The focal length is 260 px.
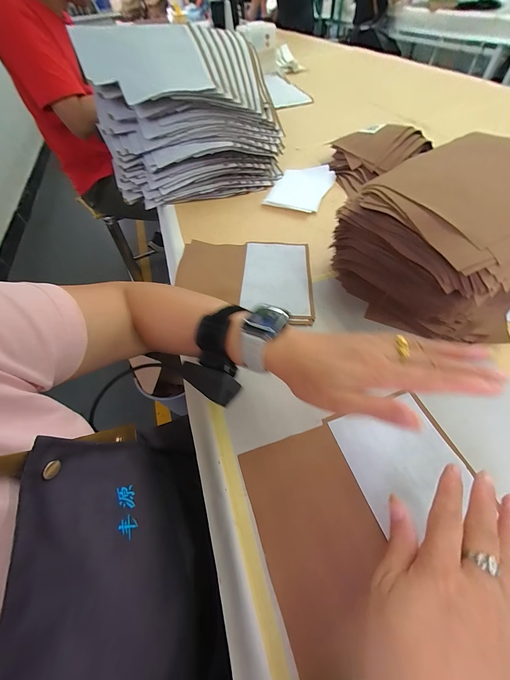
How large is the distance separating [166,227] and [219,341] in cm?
51.7

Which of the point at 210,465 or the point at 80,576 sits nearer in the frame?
the point at 80,576

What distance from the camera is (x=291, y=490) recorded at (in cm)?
27.1

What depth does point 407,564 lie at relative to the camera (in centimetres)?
17.3

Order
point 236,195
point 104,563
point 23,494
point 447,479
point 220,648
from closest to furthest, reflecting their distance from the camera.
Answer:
point 23,494
point 104,563
point 447,479
point 220,648
point 236,195

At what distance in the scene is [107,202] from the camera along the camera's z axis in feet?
3.374

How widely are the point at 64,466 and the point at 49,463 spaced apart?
0.039 ft

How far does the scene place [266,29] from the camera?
3.368ft

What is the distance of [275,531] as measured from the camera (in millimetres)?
256

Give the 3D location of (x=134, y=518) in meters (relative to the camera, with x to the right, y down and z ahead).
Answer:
(-0.099, 0.147, 0.214)

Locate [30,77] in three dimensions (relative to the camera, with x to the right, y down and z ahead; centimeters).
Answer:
(-66.8, -77.9, 77.0)

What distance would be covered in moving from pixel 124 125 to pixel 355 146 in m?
0.526

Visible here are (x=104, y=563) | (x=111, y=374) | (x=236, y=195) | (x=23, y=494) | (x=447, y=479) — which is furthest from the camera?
(x=111, y=374)

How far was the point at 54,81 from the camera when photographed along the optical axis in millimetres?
753

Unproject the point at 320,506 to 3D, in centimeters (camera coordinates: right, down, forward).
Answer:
(6.6, 16.7, 26.0)

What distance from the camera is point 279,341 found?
0.234m

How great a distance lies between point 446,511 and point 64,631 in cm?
25.2

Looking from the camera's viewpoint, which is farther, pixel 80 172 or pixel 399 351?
pixel 80 172

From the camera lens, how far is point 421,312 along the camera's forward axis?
0.348 metres

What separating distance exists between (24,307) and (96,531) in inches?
7.27

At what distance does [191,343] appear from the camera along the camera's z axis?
28.2 cm

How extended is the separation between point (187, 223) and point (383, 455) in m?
0.613

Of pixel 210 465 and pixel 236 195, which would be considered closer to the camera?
pixel 210 465
